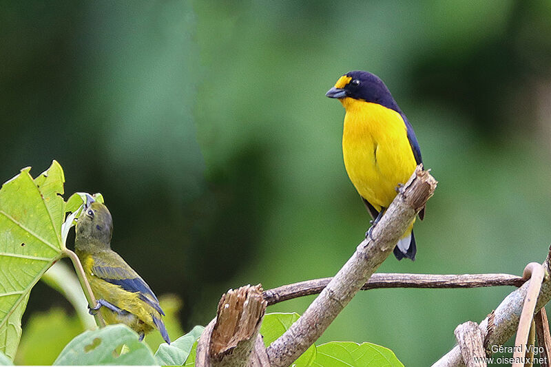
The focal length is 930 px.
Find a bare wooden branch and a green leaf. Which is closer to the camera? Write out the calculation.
Bare wooden branch: at (397, 283), depth ≈ 49.1 cm
Green leaf: at (106, 348), depth ≈ 43.7 cm
Comparison: 43.7 < 49.1
Closer: green leaf
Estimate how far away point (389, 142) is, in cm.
73.3
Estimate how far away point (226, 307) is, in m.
0.441
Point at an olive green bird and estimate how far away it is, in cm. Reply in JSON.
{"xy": [114, 275], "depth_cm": 56.1}
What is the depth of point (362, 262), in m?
0.467
